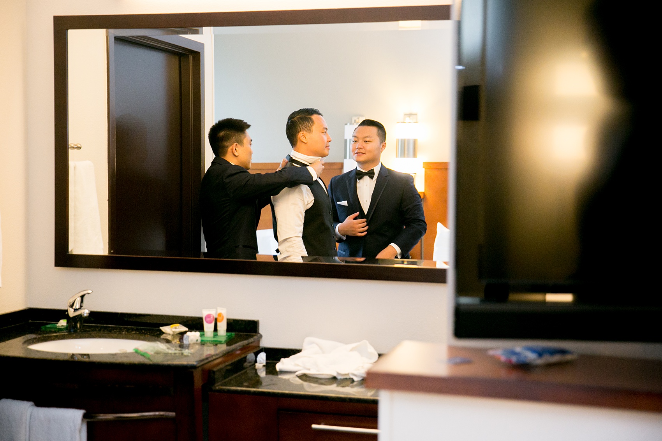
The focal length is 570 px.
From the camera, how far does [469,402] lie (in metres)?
0.85

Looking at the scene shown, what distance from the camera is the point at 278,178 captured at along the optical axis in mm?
2154

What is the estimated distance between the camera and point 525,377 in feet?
2.72

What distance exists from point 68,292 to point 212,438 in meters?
1.01

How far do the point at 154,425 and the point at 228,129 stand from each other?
1.07 m

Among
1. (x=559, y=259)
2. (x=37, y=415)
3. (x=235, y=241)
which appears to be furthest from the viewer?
(x=235, y=241)

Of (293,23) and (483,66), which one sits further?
(293,23)

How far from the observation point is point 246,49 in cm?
214

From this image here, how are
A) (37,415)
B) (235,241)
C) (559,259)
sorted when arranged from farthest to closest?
(235,241), (37,415), (559,259)

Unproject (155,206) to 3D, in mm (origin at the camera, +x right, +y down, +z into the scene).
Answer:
(-709, -57, 2316)

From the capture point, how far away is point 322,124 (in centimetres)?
209

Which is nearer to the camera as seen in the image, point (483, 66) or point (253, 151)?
point (483, 66)

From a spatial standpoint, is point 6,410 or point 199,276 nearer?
point 6,410

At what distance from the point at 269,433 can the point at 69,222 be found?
48.8 inches

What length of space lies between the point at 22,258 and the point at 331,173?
1.39 meters

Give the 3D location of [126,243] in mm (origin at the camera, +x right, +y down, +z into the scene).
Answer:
(-833, 94, 2328)

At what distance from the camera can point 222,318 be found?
2127mm

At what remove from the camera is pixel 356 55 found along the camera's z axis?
2.06 metres

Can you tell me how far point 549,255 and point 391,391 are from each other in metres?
0.34

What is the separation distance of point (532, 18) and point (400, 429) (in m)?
0.70

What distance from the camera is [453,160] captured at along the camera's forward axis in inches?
37.8

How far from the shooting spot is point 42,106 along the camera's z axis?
239 cm

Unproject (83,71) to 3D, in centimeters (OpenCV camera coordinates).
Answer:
(-100, -60, 230)
